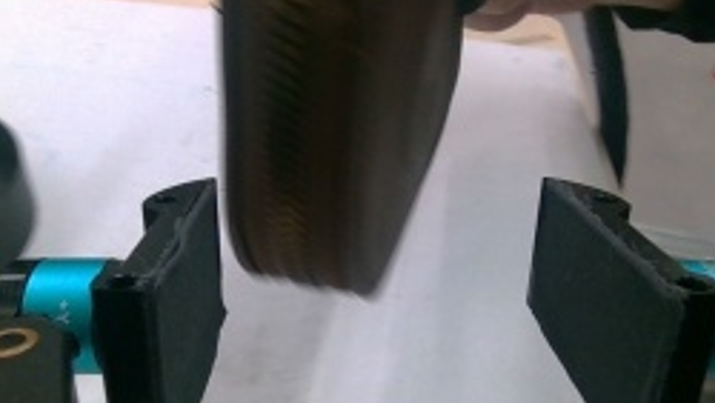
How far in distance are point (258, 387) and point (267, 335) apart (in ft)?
0.079

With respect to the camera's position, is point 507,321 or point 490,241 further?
point 490,241

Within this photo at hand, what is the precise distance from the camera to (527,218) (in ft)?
1.058

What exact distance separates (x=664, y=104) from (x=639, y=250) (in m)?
1.932

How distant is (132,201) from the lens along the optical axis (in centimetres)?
30.6

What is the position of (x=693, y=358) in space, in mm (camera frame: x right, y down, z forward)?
(39, 18, 74)

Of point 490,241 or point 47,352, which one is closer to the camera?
point 47,352

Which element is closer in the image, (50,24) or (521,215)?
(521,215)

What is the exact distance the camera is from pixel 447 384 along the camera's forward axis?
24.0 centimetres

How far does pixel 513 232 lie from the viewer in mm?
313

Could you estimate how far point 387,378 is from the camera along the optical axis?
9.40 inches

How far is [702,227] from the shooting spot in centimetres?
138.6

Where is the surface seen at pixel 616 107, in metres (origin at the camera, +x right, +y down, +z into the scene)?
(0.175, -0.064, 0.432)

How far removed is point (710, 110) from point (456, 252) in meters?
1.793

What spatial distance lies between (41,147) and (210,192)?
11.01 inches

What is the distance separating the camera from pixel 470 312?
0.884ft

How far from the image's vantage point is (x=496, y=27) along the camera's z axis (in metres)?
0.303

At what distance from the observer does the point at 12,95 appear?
0.373 meters

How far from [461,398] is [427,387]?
0.013m

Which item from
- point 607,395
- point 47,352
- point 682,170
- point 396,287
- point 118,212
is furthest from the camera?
point 682,170

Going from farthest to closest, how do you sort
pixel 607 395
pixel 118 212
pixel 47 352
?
pixel 118 212
pixel 607 395
pixel 47 352

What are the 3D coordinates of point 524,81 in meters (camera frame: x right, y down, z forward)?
(0.115, -0.083, 0.438)

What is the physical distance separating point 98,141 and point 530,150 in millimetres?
249
